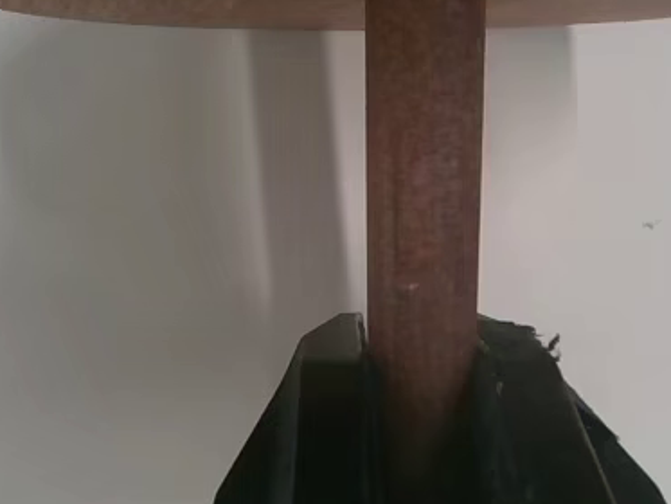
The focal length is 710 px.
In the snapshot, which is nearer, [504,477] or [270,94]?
[504,477]

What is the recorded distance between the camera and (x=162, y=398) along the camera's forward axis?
0.379ft

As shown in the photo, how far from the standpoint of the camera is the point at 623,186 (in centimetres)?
12.0

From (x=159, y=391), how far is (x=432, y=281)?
6.1 centimetres

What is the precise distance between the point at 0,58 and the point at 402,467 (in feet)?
0.28

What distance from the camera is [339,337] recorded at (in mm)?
81

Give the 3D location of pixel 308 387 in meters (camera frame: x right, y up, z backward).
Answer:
(-0.003, -0.014, -0.071)

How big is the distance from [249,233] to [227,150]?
1.4 cm

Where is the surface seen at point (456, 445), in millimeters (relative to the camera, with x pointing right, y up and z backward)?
(13, -21, -76)

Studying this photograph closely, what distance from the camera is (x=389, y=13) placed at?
6.9cm

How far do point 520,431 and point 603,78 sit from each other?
74mm

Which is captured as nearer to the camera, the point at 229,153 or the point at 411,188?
the point at 411,188

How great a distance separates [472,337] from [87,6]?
52 millimetres

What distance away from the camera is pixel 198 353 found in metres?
0.12

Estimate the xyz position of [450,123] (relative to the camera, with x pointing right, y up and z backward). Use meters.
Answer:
(0.012, 0.013, -0.071)

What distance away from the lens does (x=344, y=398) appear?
0.229 feet

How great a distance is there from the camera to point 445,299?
0.07 metres

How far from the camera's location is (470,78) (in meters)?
0.07

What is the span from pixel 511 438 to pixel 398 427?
15 millimetres

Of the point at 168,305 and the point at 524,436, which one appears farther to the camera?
the point at 168,305

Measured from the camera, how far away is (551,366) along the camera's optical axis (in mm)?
73
